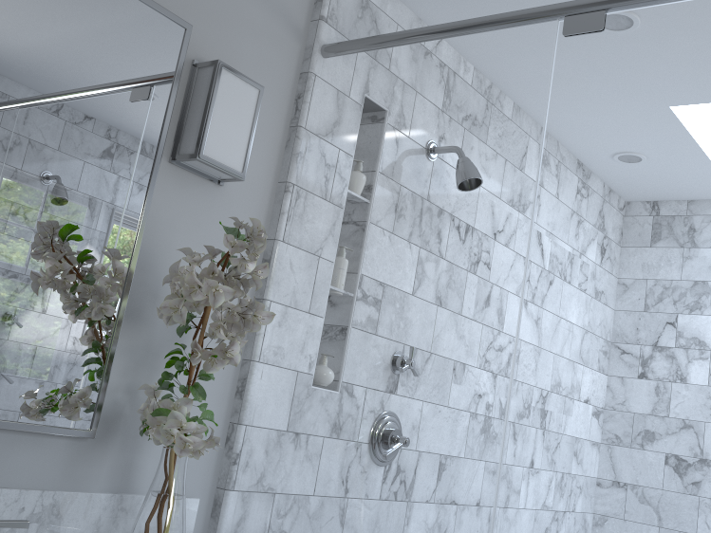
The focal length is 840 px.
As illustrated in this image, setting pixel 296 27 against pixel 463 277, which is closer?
pixel 296 27

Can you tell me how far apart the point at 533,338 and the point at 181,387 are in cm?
426

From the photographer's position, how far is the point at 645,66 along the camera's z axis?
234 inches

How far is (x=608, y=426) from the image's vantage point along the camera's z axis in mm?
5851

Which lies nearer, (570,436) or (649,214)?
(570,436)

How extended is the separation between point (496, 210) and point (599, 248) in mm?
956

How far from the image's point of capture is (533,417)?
5471 millimetres

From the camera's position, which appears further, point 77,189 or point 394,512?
point 394,512

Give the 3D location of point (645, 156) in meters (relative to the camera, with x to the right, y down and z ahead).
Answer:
(2.20, -0.84, 6.35)

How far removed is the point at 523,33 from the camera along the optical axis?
20.7 ft

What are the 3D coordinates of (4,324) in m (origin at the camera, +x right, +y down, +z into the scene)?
(-0.68, 0.11, 1.66)

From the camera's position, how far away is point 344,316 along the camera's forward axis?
548cm

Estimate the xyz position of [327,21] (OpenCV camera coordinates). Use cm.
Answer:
(-8, -70, 238)

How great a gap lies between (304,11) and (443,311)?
344 cm

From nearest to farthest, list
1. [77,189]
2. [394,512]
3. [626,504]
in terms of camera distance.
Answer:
[77,189], [394,512], [626,504]

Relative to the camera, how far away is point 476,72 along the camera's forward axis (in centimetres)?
657

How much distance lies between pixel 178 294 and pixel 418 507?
3.34m

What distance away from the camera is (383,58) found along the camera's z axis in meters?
6.53

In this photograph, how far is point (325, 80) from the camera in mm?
6458

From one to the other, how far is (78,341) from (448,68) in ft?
17.1

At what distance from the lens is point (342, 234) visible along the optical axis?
5.91 m

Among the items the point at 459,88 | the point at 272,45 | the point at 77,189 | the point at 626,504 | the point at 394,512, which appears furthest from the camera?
the point at 459,88

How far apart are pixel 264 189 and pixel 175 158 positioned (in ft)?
1.05
